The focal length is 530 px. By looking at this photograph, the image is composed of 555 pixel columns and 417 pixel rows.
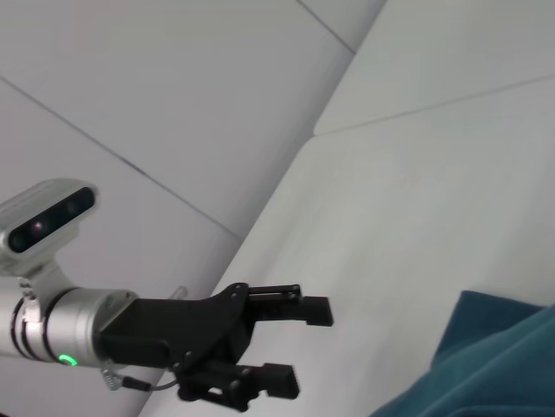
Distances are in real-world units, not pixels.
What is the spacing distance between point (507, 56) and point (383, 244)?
9.01 inches

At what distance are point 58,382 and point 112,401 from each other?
3.52 inches

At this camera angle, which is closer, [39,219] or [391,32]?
[39,219]

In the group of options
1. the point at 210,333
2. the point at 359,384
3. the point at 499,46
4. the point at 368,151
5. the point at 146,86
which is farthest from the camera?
the point at 146,86

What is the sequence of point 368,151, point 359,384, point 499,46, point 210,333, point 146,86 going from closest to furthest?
point 210,333 → point 359,384 → point 499,46 → point 368,151 → point 146,86

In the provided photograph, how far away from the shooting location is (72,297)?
40.3 cm

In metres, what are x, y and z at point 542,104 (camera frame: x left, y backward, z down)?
(-0.227, -0.459, -0.090)

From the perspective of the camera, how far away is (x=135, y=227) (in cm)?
84.6

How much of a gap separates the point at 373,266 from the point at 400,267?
41 mm

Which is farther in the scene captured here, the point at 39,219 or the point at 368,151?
the point at 368,151

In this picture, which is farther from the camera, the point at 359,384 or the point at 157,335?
the point at 359,384

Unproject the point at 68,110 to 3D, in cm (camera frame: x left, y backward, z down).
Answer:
(30.6, -79.0, -14.4)

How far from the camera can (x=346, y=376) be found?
0.462 meters

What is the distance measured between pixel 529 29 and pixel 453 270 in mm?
279

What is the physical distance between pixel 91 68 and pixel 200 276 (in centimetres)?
36.6

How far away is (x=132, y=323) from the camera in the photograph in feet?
1.237

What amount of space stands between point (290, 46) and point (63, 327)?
66.6 centimetres

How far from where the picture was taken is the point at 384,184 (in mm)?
597

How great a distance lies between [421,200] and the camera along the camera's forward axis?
20.56 inches

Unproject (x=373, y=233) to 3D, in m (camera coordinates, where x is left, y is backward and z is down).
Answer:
(-0.102, -0.559, 0.026)

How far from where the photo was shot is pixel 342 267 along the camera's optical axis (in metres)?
0.570

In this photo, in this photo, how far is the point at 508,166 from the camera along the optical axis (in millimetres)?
449

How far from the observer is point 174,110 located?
85.1cm
